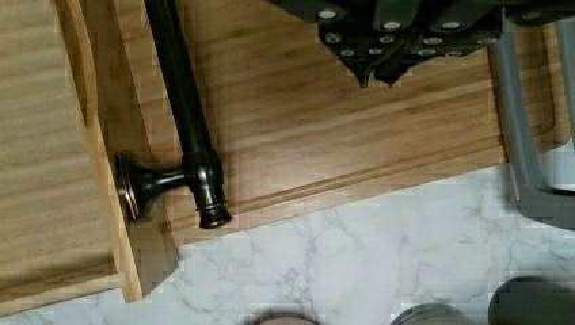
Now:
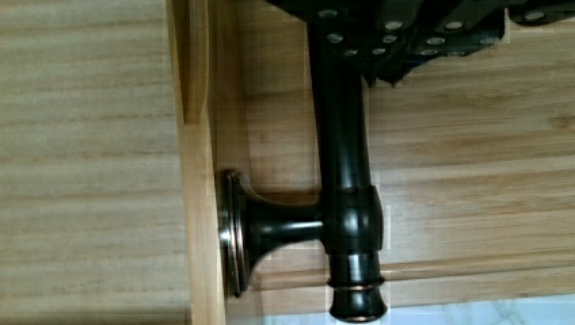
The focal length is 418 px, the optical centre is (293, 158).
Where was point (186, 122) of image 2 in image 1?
[87, 126]
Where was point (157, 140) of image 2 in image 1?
[82, 143]
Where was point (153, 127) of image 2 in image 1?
[78, 136]
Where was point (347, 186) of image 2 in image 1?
[196, 150]
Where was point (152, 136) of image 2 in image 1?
[78, 141]
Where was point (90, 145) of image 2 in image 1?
[37, 154]
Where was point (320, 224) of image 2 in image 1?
[182, 176]
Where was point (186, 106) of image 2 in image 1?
[85, 119]
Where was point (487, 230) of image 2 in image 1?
[306, 168]
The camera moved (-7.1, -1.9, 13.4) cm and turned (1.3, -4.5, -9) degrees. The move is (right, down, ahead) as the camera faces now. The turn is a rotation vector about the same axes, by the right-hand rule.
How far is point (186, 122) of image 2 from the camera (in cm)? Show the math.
Same point in image 1: (87, 126)
Lens distortion: small
With the camera's turn undone = (87, 126) rotated by (-1.3, 4.5, 9) degrees = (133, 108)
Shift in x = 133 - 186 = -53 px
Pixels from centre = 133 - 293 = -160 px
Depth = (focal length * move right - pixels from centre * move ahead) / shift = (418 * (-7.1) - (-160) * 13.4) / (-53) = (-2967.8 - (-2144)) / (-53) = -823.8 / (-53) = 15.5 cm
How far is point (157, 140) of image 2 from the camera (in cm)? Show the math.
Same point in image 1: (82, 143)
Lens distortion: small
With the camera's turn undone = (82, 143) rotated by (-1.3, 4.5, 9) degrees = (126, 124)
Shift in x = 126 - 157 = -31 px
Pixels from centre = 126 - 293 = -167 px
Depth = (focal length * move right - pixels from centre * move ahead) / shift = (418 * (-7.1) - (-167) * 13.4) / (-31) = (-2967.8 - (-2237.8)) / (-31) = -730 / (-31) = 23.5 cm
